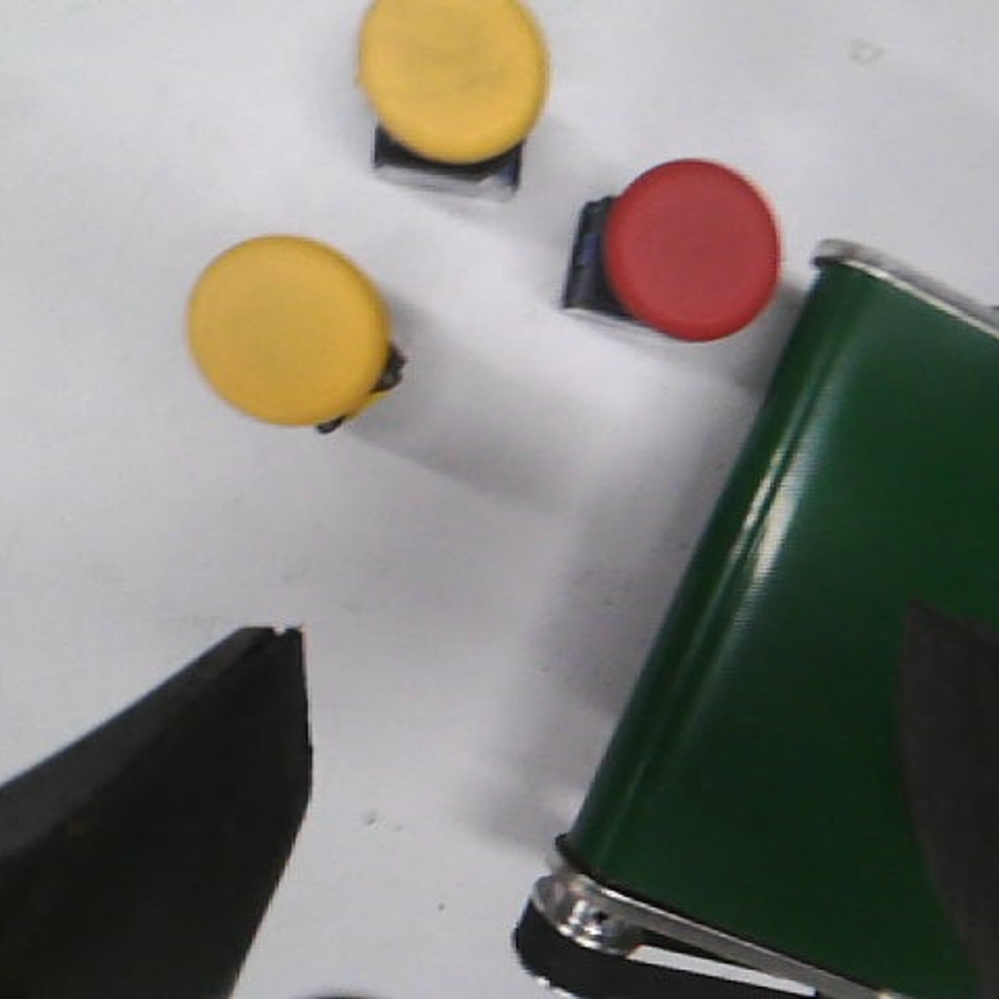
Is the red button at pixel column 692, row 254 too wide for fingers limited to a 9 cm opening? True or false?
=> false
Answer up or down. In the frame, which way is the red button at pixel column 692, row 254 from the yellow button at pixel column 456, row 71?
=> down
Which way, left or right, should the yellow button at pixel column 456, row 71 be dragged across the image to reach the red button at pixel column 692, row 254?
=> right
